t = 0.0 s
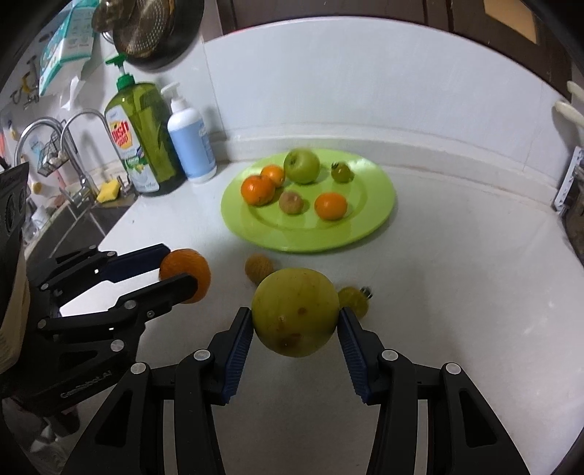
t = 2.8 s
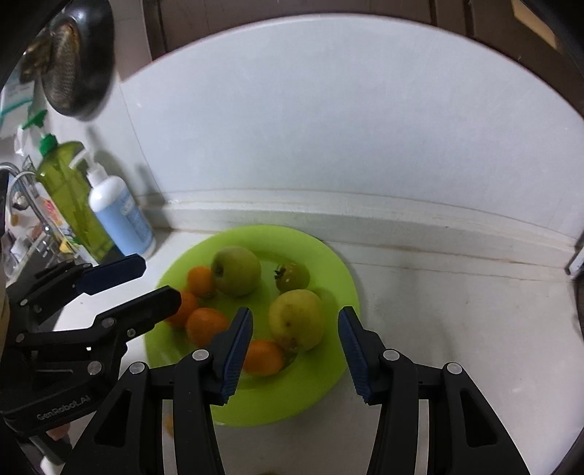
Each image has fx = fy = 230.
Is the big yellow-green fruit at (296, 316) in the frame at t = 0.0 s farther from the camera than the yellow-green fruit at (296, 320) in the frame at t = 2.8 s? no
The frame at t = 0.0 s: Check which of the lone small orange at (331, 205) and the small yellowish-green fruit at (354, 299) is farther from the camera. lone small orange
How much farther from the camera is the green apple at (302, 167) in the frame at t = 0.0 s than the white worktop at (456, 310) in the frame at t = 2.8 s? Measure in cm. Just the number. 8.6
